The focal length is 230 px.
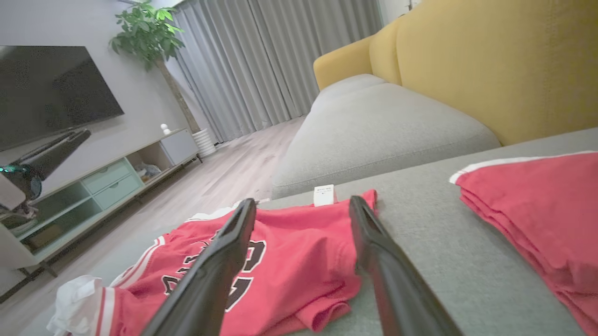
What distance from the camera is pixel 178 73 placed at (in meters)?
3.48

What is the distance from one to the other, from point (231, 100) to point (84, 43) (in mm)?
1827

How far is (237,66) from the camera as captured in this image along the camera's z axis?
11.239ft

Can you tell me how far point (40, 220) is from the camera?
5.163 feet

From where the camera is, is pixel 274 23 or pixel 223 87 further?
pixel 223 87

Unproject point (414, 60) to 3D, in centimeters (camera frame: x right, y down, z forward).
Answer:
(51.2, -56.7, 101.2)

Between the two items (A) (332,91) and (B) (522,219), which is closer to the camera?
(B) (522,219)

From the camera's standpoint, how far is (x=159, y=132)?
9.529 feet

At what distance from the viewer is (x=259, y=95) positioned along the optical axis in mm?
3585

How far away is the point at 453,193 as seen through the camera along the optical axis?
0.865 feet

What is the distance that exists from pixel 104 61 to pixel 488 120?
11.216 feet

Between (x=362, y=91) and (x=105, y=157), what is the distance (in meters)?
2.49

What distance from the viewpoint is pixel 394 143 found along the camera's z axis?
0.54 m

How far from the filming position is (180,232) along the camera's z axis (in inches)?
17.11

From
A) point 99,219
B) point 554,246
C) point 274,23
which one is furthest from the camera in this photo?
point 274,23

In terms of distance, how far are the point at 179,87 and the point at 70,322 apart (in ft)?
12.64

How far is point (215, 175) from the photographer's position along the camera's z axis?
2.28m

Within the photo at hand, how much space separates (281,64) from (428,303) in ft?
12.30

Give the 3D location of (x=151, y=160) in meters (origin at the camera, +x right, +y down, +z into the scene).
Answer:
(-1.685, -0.304, 2.601)

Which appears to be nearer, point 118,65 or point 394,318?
point 394,318

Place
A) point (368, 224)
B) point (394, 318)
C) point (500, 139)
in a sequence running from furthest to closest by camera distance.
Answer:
1. point (500, 139)
2. point (368, 224)
3. point (394, 318)

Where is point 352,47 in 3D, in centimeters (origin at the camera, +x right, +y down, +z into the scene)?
(54.8, -146.3, 238.3)

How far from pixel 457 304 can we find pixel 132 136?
3.19 m
